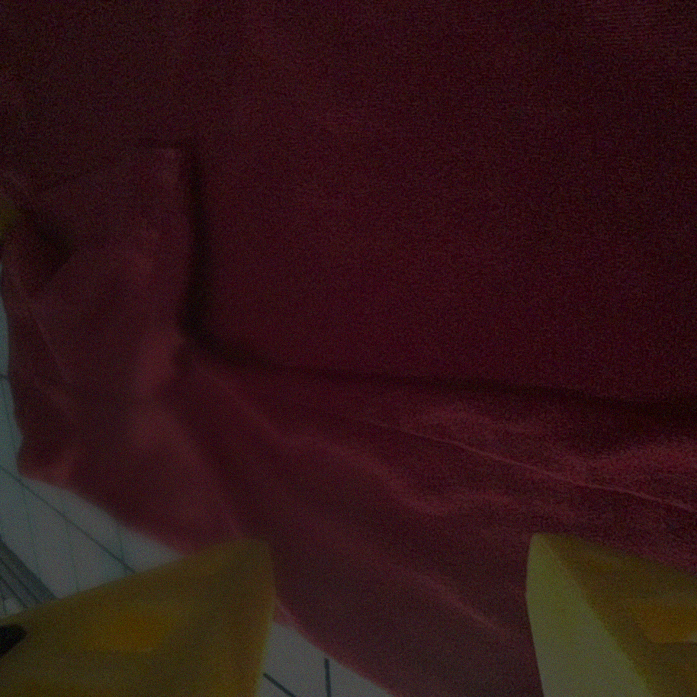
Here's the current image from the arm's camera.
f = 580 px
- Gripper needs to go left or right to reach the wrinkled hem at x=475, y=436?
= right
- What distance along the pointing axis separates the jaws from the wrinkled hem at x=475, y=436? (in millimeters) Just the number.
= 68
